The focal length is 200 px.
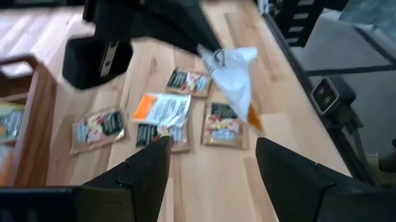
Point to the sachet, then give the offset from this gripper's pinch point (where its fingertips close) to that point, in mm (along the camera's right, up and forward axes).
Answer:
(232, 73), offset (10, 43, 14)

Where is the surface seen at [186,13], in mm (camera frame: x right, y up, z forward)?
(-8, 59, 119)

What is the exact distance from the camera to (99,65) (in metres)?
0.173

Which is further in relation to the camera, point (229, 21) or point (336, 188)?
point (229, 21)

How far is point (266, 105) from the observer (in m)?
0.328

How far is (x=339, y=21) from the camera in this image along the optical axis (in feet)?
7.068

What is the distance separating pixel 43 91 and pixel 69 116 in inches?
2.17

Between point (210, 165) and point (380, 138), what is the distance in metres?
1.503

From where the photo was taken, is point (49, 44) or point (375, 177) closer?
point (375, 177)

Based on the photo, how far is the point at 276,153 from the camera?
0.086 meters

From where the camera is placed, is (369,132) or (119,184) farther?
(369,132)

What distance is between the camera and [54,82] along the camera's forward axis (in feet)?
1.176

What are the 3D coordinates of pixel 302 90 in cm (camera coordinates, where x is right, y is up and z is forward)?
(18.0, 3.8, 34.7)

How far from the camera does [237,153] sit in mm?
276

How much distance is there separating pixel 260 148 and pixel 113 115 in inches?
10.74

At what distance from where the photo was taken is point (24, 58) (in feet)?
1.042

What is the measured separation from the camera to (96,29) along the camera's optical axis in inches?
5.28

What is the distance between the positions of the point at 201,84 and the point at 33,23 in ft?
1.611
